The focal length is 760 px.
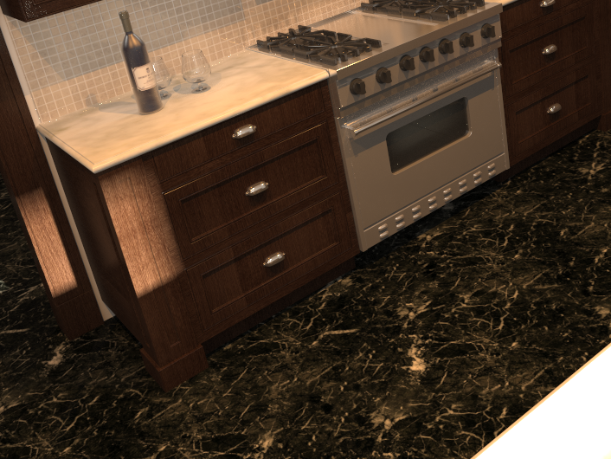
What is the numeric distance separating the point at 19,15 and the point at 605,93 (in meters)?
2.86

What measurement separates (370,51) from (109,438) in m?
1.66

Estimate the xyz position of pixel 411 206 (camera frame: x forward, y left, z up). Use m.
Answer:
(3.30, -0.46, 0.10)

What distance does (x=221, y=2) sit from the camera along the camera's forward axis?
10.4 feet

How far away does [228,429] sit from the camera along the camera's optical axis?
8.68 feet

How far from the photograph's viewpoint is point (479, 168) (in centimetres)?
347

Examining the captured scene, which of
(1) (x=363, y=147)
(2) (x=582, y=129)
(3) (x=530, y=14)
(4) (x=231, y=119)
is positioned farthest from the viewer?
(2) (x=582, y=129)

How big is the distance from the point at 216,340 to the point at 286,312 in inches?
11.8

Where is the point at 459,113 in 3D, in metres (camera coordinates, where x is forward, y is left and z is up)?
(3.31, -0.68, 0.51)

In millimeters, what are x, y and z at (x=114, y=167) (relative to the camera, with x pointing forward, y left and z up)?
(2490, 614, 201)

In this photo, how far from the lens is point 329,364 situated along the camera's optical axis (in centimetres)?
282

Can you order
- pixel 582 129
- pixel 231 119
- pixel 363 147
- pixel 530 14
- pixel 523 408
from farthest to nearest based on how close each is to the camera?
pixel 582 129 → pixel 530 14 → pixel 363 147 → pixel 231 119 → pixel 523 408

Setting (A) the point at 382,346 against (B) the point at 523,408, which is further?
(A) the point at 382,346

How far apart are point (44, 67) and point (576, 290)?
2.16 m

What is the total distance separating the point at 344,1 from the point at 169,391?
1.88 m

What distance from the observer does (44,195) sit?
302 cm

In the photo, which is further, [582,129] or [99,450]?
[582,129]

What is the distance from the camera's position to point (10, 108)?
112 inches

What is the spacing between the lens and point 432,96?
10.2 feet

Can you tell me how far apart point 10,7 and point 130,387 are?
4.66 ft

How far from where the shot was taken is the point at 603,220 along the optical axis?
3240 mm

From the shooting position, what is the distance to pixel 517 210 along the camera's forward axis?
345cm

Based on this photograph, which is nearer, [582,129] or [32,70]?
[32,70]
